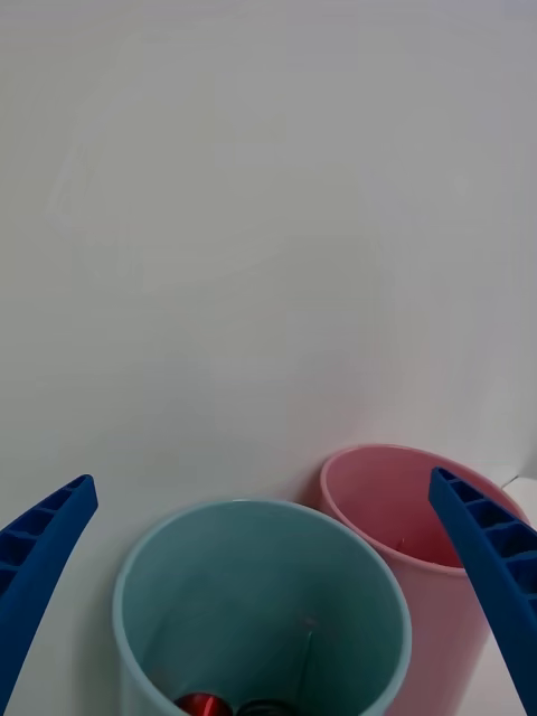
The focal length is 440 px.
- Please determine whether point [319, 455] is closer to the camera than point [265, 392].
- Nope
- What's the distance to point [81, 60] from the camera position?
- 0.187 metres
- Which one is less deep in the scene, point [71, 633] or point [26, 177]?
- Point [26, 177]
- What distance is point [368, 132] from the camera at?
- 0.305 metres
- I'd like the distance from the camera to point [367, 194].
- 0.324 metres
